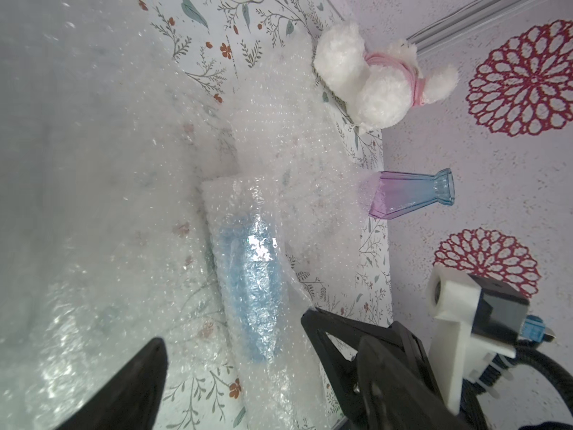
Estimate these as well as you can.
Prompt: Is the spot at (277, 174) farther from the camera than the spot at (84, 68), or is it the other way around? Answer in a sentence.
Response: The spot at (277, 174) is deeper.

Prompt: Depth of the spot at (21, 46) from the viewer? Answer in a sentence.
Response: I'd estimate 14.0 cm.

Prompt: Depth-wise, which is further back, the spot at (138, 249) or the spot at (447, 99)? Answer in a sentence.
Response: The spot at (447, 99) lies farther out.

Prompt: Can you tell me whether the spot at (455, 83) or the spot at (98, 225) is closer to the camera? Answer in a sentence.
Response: The spot at (98, 225) is closest.

